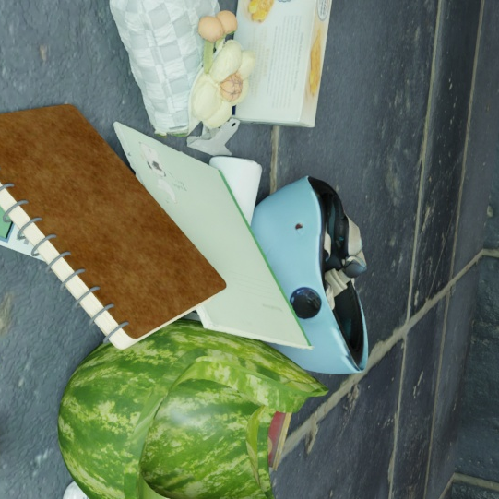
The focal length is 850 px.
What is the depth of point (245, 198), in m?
1.00
